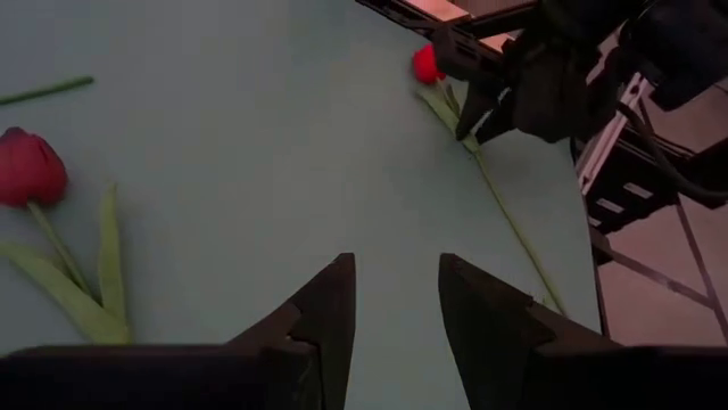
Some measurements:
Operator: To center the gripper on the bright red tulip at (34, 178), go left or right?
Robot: left
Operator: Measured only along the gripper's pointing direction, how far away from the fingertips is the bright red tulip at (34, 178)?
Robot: 10.2cm
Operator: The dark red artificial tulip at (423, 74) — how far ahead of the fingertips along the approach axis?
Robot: 34.8cm
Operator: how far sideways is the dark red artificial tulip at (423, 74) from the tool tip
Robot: 5.3cm right
